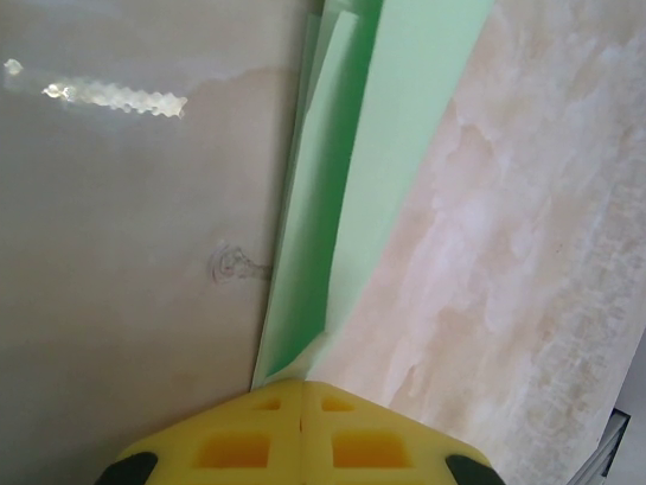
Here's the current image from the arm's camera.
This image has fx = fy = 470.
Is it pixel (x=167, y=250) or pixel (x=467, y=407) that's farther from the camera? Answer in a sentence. When pixel (x=167, y=250) and pixel (x=467, y=407) are compared by camera distance, the farther is pixel (x=467, y=407).
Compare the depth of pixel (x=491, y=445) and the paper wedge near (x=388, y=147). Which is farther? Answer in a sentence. Measured from the camera, the farther of pixel (x=491, y=445) and the paper wedge near (x=388, y=147) is pixel (x=491, y=445).
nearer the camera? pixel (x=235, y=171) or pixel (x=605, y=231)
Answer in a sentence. Pixel (x=235, y=171) and pixel (x=605, y=231) differ in depth, and the closer of them is pixel (x=235, y=171).
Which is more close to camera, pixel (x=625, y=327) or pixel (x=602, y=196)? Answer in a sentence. Comparing pixel (x=625, y=327) with pixel (x=602, y=196), the nearer to the camera is pixel (x=602, y=196).
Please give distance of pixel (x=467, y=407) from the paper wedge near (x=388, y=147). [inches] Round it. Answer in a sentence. In the real scene, pixel (x=467, y=407) and the paper wedge near (x=388, y=147) are separated by 5 inches, point to point.
